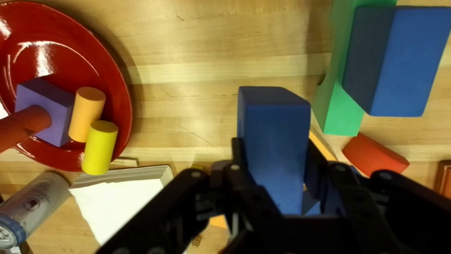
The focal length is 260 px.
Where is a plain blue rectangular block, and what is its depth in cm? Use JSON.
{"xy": [405, 67], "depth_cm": 17.4}
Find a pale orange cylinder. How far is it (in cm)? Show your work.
Position in the image: (87, 115)
Opposite edges: (81, 142), (92, 87)
Apparent span = √((92 - 81)² + (142 - 87)²) = 56 px
Real span ≈ 8.2 cm
Distance from the camera = focal length × real span / apparent span = 260 × 8.2 / 56 = 38.1 cm
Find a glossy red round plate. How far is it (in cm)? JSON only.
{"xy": [81, 63], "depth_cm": 36.7}
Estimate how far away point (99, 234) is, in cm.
46.7
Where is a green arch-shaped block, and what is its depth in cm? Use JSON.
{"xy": [336, 105], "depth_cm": 26.5}
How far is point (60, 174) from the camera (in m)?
0.472
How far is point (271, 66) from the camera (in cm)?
33.4
